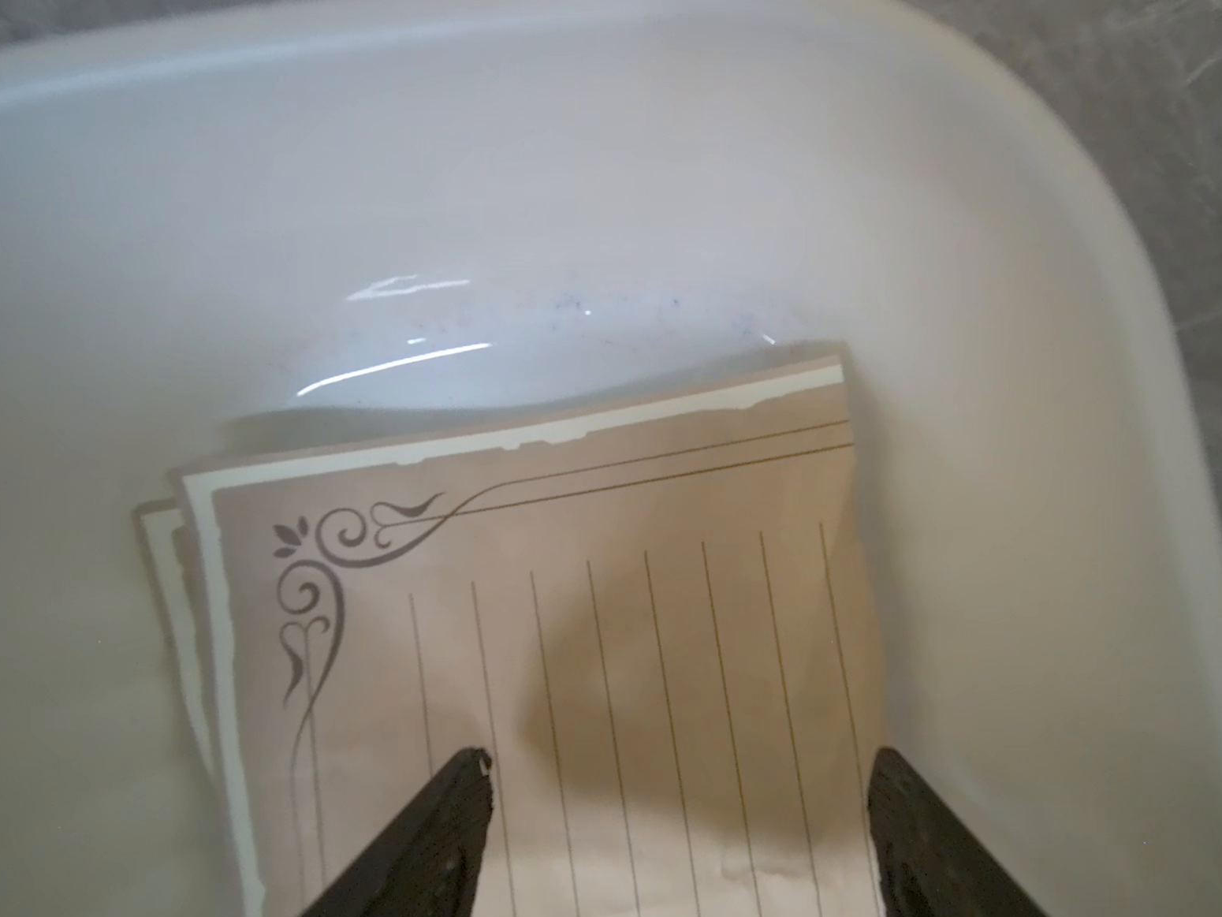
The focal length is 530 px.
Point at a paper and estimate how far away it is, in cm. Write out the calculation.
Pixel: (584, 593)
Edges: (217, 738), (879, 648)
Size in pixels = √((879 − 217)² + (738 − 648)²) = 668 px
Physical size ≈ 14.7 cm
Depth = focal length × physical size ÷ size in pixels = 530 × 14.7 ÷ 668 = 11.7 cm
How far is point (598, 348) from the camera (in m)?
0.119
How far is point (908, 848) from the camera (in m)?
0.076
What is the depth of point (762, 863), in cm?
11.8
